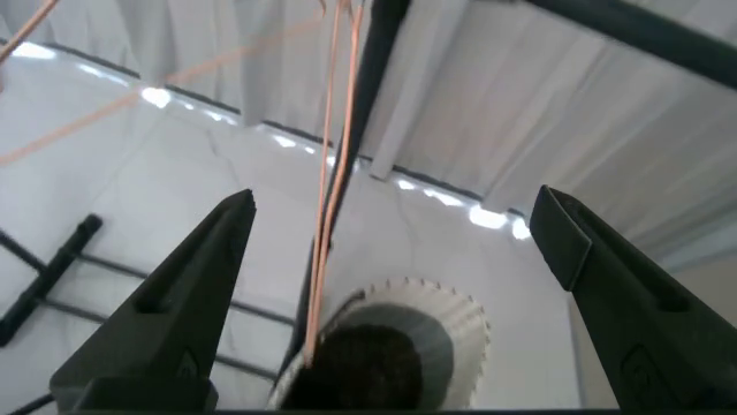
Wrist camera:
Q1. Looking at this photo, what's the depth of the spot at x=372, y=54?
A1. Roughly 28.8 cm from the viewpoint.

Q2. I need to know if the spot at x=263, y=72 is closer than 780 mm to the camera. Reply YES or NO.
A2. NO

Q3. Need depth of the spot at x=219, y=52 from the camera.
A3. Approximately 130.2 cm.

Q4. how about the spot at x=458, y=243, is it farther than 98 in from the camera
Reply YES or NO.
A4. NO

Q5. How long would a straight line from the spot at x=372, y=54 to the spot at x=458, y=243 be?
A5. That's roughly 121.9 cm.

